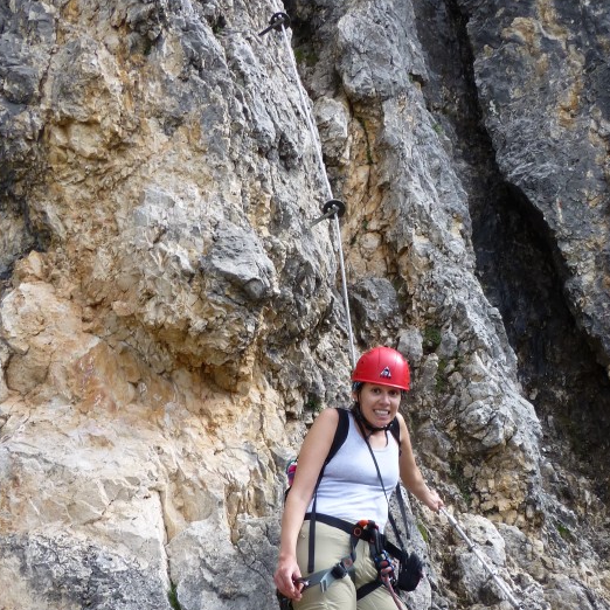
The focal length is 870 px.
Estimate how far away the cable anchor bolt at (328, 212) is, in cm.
832.8
